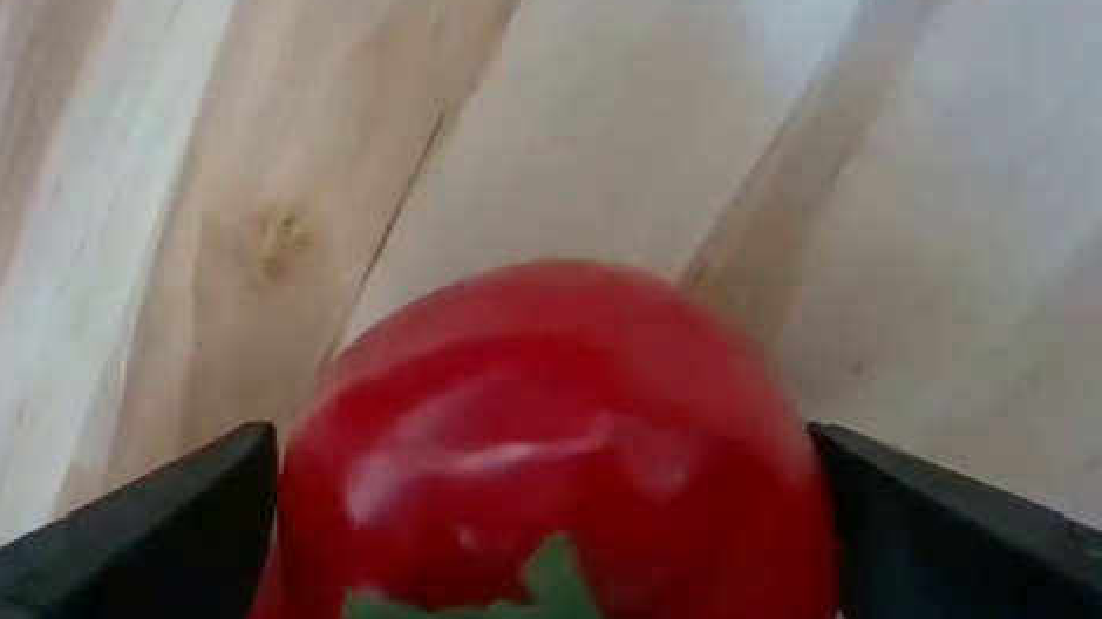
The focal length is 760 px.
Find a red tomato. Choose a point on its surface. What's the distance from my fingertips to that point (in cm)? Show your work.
Where the fingertips would meet: at (541, 454), depth ≈ 11.0 cm
Red tomato: at (549, 505), depth ≈ 7.7 cm
Forward = object depth - fingertip depth = 7.7 - 11.0 = -3.3 cm
Right of the fingertips ≈ -0.2 cm
Down from the fingertips ≈ 0.0 cm
Straight-line distance = √(forward² + right² + down²) = √((-3.3)² + (-0.2)² + 0.0²) = 3.3 cm
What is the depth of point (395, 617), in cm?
7.7
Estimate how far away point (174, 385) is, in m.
0.151
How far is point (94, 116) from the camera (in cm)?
13.8
